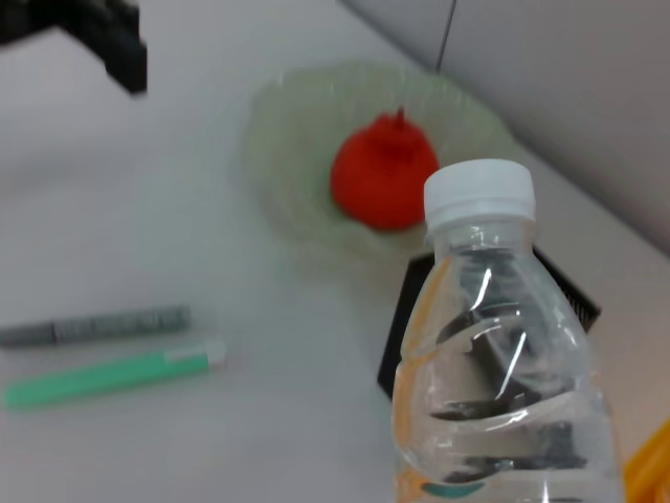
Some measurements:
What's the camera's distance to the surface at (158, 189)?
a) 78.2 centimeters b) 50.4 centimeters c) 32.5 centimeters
b
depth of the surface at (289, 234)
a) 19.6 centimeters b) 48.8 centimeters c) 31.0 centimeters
b
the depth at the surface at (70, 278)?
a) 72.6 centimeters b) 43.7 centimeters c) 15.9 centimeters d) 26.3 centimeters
b
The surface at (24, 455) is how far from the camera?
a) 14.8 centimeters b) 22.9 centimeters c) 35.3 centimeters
c
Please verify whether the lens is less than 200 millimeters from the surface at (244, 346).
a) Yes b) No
b
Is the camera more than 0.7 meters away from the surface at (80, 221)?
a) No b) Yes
a
